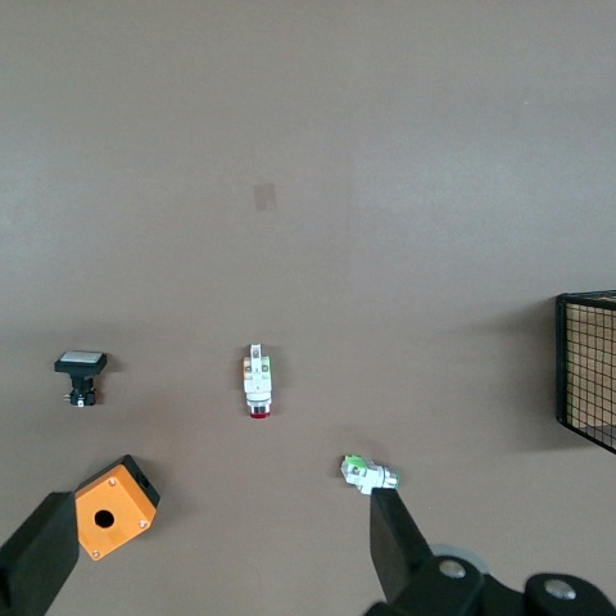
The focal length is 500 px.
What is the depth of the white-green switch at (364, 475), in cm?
57.3
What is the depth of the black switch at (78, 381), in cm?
58.2
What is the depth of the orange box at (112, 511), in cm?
55.0
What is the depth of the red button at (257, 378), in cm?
56.8
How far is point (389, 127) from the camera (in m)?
0.555
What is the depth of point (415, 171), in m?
0.561
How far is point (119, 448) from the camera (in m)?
0.598
